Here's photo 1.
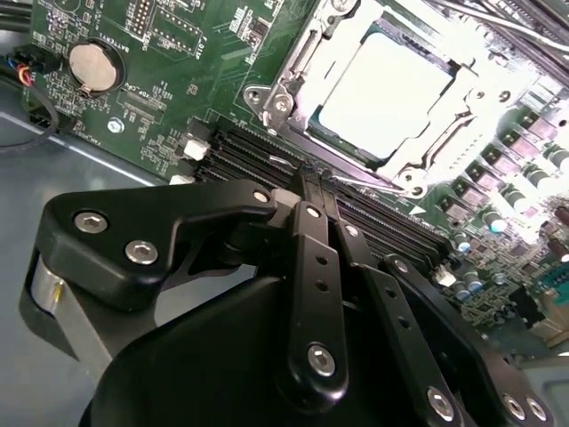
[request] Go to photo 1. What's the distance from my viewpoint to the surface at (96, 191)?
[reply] 8.1cm
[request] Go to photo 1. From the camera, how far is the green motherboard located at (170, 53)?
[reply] 15.1cm
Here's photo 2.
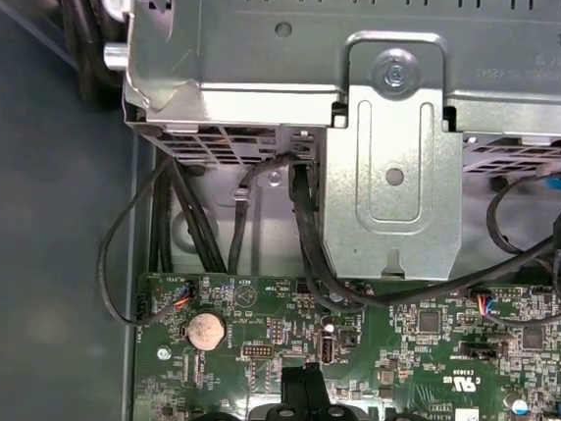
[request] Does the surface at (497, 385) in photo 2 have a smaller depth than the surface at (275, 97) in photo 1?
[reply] no
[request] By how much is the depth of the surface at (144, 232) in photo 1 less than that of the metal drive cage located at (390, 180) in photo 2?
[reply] 6.0cm
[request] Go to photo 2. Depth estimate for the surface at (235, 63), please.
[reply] 13.9cm
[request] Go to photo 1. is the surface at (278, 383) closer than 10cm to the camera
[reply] yes
